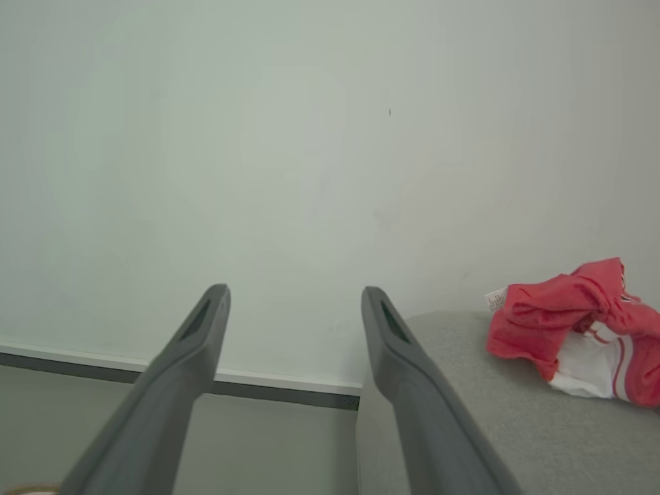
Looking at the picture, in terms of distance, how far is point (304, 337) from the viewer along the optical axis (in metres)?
0.67

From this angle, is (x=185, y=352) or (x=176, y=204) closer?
(x=185, y=352)

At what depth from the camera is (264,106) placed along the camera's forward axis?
52.1 cm

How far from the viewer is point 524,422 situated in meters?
0.29

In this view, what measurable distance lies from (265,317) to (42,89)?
0.54 metres

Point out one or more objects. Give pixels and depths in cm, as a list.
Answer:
- seat [514, 419]: 29.5 cm

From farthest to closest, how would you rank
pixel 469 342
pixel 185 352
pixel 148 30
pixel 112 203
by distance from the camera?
1. pixel 112 203
2. pixel 148 30
3. pixel 469 342
4. pixel 185 352

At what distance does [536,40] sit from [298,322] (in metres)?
0.58

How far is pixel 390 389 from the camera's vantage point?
0.08 metres

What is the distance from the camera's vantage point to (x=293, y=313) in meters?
0.65

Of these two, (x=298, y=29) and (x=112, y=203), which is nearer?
(x=298, y=29)

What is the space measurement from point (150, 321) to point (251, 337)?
216 mm

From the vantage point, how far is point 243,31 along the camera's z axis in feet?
1.60

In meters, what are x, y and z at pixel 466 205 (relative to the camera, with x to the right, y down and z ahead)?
(0.219, -0.068, 0.571)

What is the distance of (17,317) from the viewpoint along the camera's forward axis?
65.6cm

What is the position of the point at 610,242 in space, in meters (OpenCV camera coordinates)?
(0.470, -0.008, 0.590)

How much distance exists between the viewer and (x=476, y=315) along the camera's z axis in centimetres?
46.9

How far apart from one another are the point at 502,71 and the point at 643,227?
358 mm
